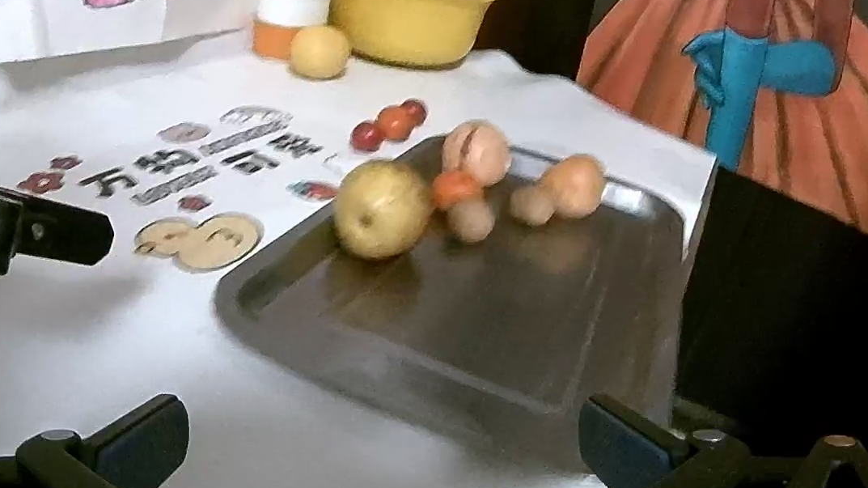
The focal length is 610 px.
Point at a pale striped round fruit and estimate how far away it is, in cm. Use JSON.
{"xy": [478, 152], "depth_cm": 41.1}
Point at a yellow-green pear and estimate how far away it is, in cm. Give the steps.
Location: (381, 209)
Edge pixels: (332, 219), (430, 200)
Apparent size = √((430 − 332)² + (219 − 200)²) = 100 px
Physical size ≈ 5.2 cm
Depth = focal length × physical size ÷ apparent size = 610 × 5.2 ÷ 100 = 31.7 cm
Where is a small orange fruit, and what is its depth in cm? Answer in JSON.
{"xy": [455, 187], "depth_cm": 37.7}
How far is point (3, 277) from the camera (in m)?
0.265
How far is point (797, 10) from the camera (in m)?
0.705
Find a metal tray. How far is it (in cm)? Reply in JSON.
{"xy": [458, 337], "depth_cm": 28.4}
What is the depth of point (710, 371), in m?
1.026
